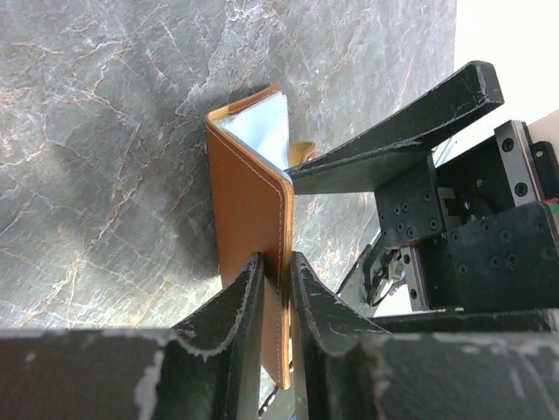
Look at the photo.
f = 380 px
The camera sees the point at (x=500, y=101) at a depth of 5.9 inches.
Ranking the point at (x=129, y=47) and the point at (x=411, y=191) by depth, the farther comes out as the point at (x=411, y=191).
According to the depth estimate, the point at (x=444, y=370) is 1.2 inches from the camera.
